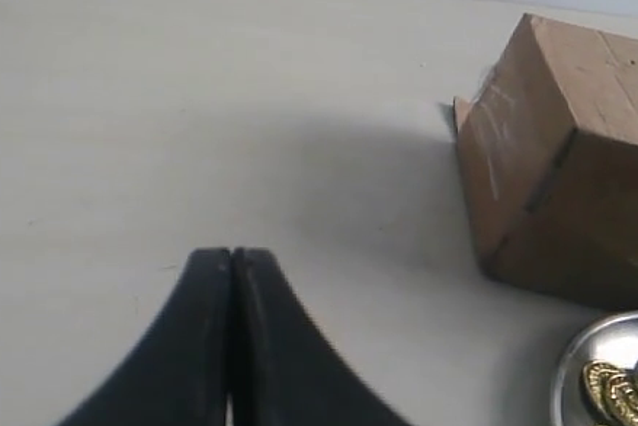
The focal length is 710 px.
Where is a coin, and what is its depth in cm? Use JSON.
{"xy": [627, 404], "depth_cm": 33.1}
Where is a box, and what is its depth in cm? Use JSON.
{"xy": [577, 135], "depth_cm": 33.6}
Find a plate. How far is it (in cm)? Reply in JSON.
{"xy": [622, 338], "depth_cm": 36.0}
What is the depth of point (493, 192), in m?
0.404
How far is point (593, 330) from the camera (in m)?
0.355
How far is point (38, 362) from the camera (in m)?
0.300
